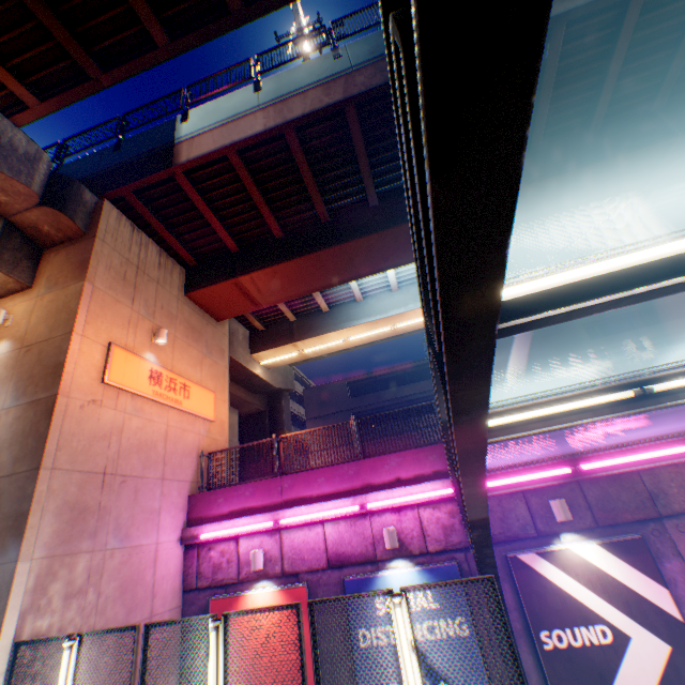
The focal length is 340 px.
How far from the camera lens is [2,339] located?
8500 millimetres

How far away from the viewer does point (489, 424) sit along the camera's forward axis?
471 cm

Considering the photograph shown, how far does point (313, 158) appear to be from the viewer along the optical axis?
416 inches

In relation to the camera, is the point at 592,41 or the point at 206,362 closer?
the point at 592,41

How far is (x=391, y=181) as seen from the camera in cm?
1153

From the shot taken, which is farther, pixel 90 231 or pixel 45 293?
pixel 90 231

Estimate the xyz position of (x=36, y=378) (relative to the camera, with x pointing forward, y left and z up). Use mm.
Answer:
(7582, 6765, -794)

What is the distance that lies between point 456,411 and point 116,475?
8526 mm

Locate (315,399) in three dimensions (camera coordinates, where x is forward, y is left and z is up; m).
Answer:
(32.72, 2.61, -5.47)

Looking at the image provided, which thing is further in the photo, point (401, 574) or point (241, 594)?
point (241, 594)

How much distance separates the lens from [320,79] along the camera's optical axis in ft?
31.5

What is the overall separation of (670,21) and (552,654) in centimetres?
1493

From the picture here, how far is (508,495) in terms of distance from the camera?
7.89 metres

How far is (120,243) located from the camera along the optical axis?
10047 mm

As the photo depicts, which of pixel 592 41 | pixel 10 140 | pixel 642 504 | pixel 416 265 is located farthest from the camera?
pixel 592 41

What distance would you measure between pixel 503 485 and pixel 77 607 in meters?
8.66

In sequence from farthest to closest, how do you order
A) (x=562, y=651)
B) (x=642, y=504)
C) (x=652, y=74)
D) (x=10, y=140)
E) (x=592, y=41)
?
1. (x=652, y=74)
2. (x=592, y=41)
3. (x=10, y=140)
4. (x=642, y=504)
5. (x=562, y=651)

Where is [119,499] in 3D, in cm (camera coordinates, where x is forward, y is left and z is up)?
(788, 514, -361)

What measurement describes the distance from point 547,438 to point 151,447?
10.1m

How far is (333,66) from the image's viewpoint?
9695 millimetres

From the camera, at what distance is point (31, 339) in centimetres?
819

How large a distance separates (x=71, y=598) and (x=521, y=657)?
8.73m

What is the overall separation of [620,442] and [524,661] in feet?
16.2
